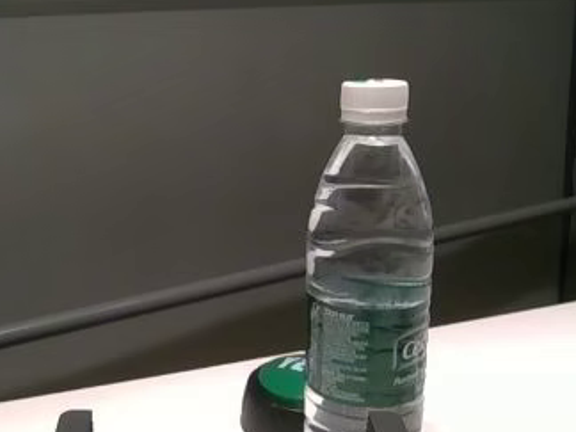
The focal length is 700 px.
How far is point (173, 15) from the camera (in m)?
0.920
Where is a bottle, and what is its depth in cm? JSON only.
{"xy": [370, 221], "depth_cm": 32.6}
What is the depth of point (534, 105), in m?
1.251
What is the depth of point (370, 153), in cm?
32.9
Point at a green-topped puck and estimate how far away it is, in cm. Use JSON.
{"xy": [272, 402], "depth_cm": 42.8}
